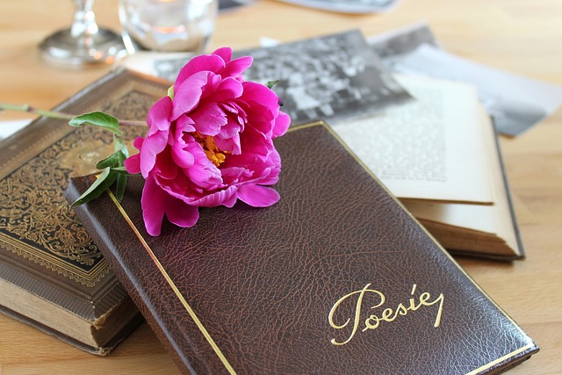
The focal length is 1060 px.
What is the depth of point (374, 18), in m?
1.00
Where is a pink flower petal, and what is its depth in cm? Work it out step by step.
Location: (153, 206)
Edge pixels: (151, 176), (154, 234)
Apparent span = sqrt((154 - 151)**2 + (234 - 176)**2) = 58 px
Real span ~ 3.2 cm
Depth = focal length * real span / apparent span = 1060 * 3.2 / 58 = 58.5 cm
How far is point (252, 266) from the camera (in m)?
0.57
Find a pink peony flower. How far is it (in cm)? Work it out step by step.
Location: (209, 142)
Edge pixels: (154, 234), (251, 58)
Apparent span = sqrt((251 - 154)**2 + (234 - 58)**2) = 201 px
Real span ~ 10.9 cm
Depth = focal length * real span / apparent span = 1060 * 10.9 / 201 = 57.5 cm
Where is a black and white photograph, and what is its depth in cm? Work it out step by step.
Location: (327, 78)
Edge pixels: (235, 54), (409, 96)
Apparent span = sqrt((409 - 235)**2 + (96 - 54)**2) = 179 px
Real span ~ 13.7 cm
Depth = focal length * real span / apparent span = 1060 * 13.7 / 179 = 81.1 cm
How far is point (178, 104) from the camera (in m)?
0.56
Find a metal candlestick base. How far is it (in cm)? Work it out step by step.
Location: (82, 48)
Edge pixels: (40, 50), (124, 47)
Apparent span = sqrt((124 - 40)**2 + (50 - 47)**2) = 84 px
Real span ~ 6.9 cm
Depth = focal length * real span / apparent span = 1060 * 6.9 / 84 = 87.1 cm
